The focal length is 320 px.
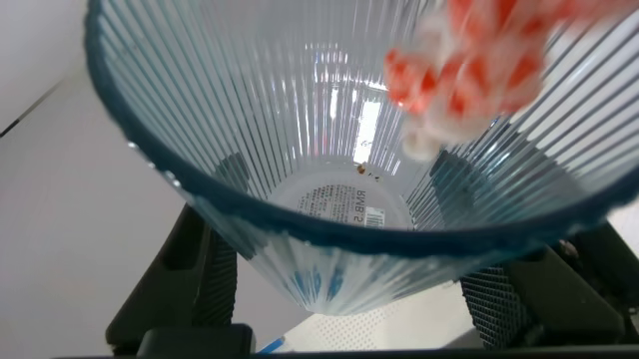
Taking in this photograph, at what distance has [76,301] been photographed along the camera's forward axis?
1.480 ft

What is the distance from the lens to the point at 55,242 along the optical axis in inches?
17.58

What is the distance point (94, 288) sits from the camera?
0.447 meters

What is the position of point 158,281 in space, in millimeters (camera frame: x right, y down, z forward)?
(-35, 23, 73)

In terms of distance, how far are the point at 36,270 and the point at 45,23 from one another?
335mm

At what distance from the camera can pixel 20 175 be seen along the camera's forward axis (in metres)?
0.445

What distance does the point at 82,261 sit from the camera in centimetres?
44.5

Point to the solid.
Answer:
[464, 69]

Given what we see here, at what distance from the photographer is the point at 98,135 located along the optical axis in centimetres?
43.4

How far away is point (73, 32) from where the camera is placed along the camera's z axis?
359 mm

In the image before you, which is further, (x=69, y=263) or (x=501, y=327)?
(x=69, y=263)

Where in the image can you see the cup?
(329, 199)

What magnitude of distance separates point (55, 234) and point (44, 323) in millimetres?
133

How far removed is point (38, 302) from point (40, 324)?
0.033 m

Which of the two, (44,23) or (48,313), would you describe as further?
(48,313)

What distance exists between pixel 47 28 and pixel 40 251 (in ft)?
0.991

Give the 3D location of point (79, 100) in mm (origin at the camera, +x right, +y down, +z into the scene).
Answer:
(-316, -106, 432)

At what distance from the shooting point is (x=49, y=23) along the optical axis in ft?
1.109

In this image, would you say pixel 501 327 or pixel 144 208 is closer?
pixel 501 327
